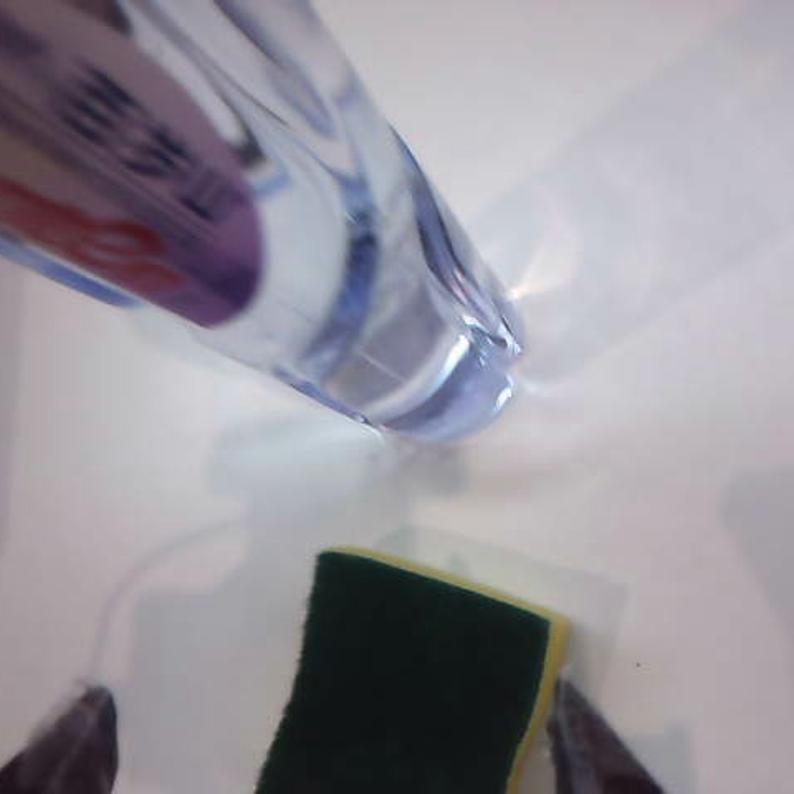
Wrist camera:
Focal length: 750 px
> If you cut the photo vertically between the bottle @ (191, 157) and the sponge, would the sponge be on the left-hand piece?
no
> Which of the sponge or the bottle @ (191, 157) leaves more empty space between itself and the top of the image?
the sponge
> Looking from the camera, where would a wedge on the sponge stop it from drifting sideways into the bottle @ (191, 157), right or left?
left
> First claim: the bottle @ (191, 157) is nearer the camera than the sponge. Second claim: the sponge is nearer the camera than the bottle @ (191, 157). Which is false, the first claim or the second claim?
the second claim
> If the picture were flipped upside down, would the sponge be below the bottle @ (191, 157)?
no
